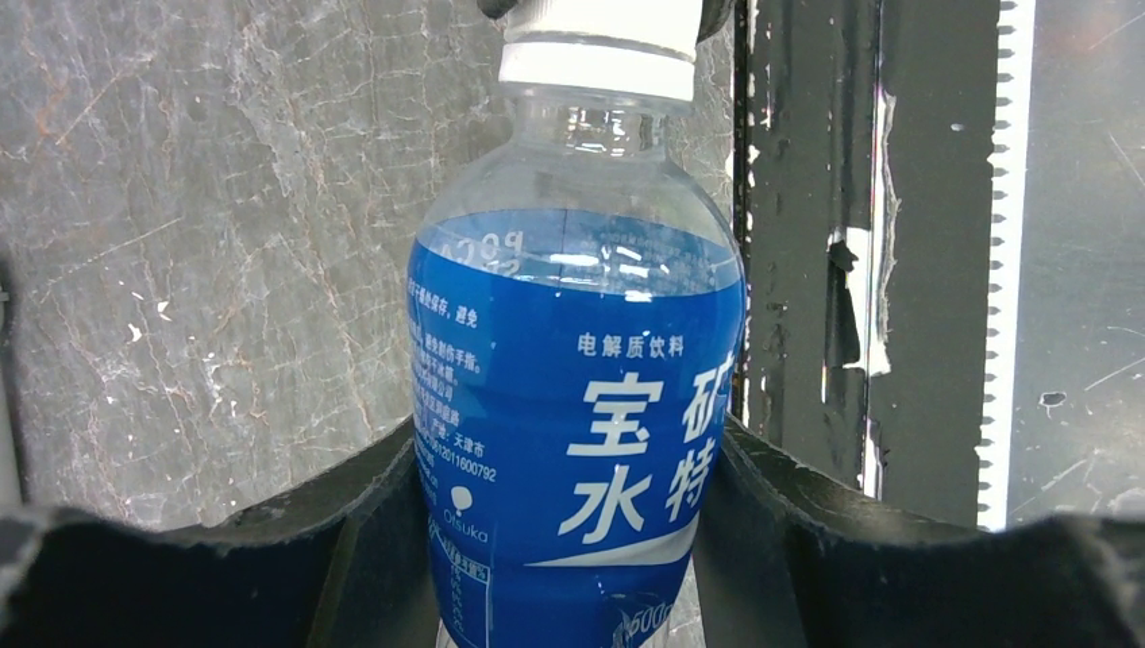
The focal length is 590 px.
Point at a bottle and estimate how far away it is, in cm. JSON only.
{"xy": [578, 296], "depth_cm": 7.5}
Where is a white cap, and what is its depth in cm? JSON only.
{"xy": [646, 66], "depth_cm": 8.1}
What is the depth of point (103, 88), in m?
0.338
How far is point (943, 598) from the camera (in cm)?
4.7
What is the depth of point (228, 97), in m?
0.327
